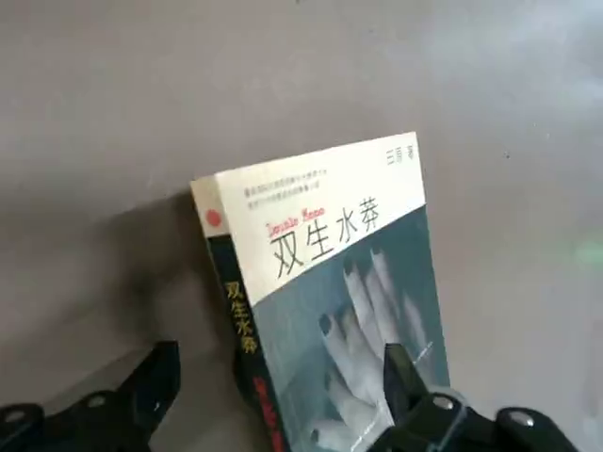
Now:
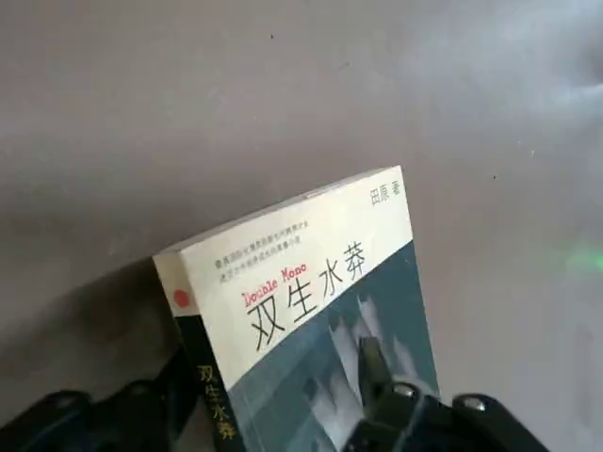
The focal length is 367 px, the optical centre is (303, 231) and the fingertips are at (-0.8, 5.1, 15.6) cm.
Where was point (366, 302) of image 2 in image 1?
[378, 255]
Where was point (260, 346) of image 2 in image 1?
[281, 274]
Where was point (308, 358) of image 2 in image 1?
[324, 295]
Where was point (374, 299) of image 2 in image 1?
[386, 254]
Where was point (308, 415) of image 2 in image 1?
[322, 348]
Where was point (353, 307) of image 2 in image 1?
[366, 257]
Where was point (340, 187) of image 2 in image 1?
[358, 145]
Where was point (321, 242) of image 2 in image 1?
[339, 191]
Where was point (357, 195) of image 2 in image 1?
[373, 153]
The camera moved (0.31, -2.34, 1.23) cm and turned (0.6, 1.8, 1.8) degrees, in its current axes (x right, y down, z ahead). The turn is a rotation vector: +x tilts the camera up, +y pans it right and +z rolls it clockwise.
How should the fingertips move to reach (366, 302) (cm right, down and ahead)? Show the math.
In image 1: (378, 255)
Lens distortion: small
With the camera's turn undone = (378, 255) rotated by (-0.6, -1.8, -1.8) degrees = (367, 257)
Parallax in y = 257 − 302 = -45 px
Pixels from centre = 257 − 231 = 26 px
Depth = (focal length × move down − pixels from centre × move ahead) / parallax = (367 × (-2.34) − 26 × 1.23) / (-45) = (-858.78 − 31.98) / (-45) = -890.76 / (-45) = 19.8 cm
Right of the camera = (x − centre x) × depth / focal length = (366 − 303) × 19.8 / 367 = 3.4 cm
Down from the camera = (y − centre y) × depth / focal length = (302 − 231) × 19.8 / 367 = 3.8 cm
From the fingertips = (right, down, depth) − fingertips = (3.4, 3.8, 19.8) − (-0.8, 5.1, 15.6) = (4.2, -1.3, 4.2) cm
Between the fingers? no
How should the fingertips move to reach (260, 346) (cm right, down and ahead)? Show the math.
In image 1: (281, 274)
Lens distortion: small
With the camera's turn undone = (281, 274) rotated by (-0.6, -1.8, -1.8) degrees = (271, 279)
Parallax in y = 279 − 346 = -67 px
Pixels from centre = 279 − 231 = 48 px
Depth = (focal length × move down − pixels from centre × move ahead) / parallax = (367 × (-2.34) − 48 × 1.23) / (-67) = (-858.78 − 59.04) / (-67) = -917.82 / (-67) = 13.7 cm
Right of the camera = (x − centre x) × depth / focal length = (260 − 303) × 13.7 / 367 = -1.6 cm
Down from the camera = (y − centre y) × depth / focal length = (346 − 231) × 13.7 / 367 = 4.3 cm
From the fingertips = (right, down, depth) − fingertips = (-1.6, 4.3, 13.7) − (-0.8, 5.1, 15.6) = (-0.8, -0.8, -1.9) cm
Between the fingers? yes
